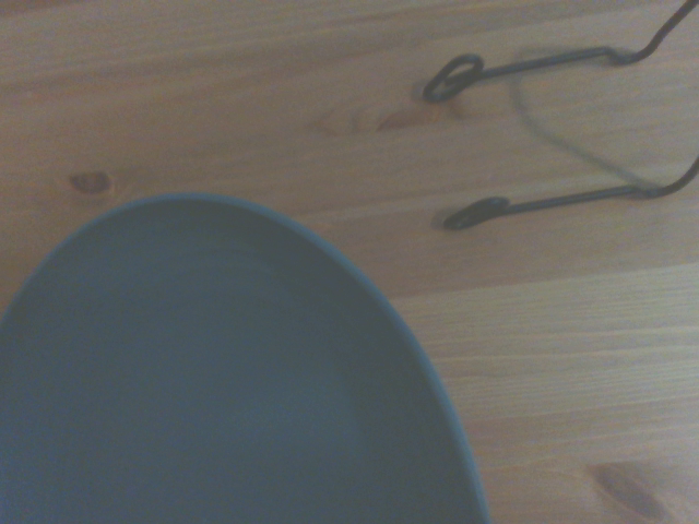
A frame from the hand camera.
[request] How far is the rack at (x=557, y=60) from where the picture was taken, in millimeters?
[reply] 366 mm
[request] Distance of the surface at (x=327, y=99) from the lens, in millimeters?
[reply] 380 mm
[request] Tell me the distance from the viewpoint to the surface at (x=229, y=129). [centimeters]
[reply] 38.4 cm
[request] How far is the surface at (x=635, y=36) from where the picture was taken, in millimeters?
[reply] 364 mm
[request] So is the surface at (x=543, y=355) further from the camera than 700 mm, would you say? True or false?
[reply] false
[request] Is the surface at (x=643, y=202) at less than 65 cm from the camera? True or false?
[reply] true
